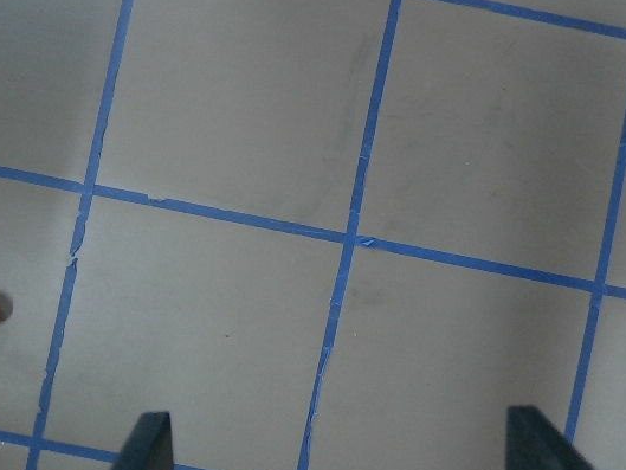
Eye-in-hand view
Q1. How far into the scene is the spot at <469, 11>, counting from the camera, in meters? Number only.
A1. 0.510

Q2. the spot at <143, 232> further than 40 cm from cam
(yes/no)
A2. Yes

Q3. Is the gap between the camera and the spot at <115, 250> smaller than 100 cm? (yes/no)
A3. Yes

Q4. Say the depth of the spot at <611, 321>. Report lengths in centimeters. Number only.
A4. 52.2

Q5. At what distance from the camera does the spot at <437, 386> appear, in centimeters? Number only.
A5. 51.5

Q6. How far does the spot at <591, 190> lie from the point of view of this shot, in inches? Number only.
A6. 20.4

